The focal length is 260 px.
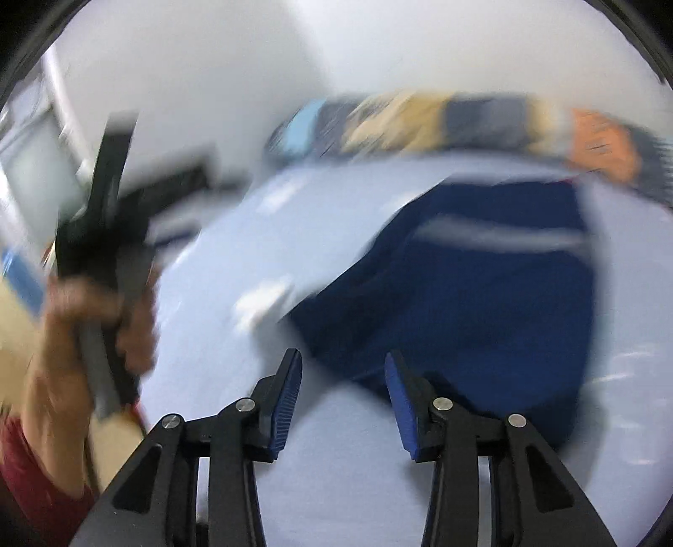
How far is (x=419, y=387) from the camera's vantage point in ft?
0.276

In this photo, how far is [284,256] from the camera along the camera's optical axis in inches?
14.96

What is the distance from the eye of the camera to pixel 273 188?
0.725 m

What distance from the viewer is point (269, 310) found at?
29.3cm

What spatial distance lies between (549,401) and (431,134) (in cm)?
56.3

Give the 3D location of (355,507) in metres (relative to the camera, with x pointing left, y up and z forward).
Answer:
(-0.008, -0.139, 0.120)

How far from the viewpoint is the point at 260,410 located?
72 millimetres

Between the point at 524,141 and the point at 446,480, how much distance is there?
58.0cm

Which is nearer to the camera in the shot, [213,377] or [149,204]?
[149,204]

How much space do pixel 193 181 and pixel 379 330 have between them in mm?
176

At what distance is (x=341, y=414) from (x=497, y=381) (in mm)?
112

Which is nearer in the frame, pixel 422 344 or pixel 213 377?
pixel 422 344

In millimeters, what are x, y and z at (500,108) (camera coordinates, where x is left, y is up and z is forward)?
(-336, 379, 377)

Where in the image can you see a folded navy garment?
(483, 287)

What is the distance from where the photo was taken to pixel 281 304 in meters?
0.294

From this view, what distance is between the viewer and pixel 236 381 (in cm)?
22.5

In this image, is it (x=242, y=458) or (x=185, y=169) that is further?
(x=185, y=169)

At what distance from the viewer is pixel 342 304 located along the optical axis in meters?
0.216
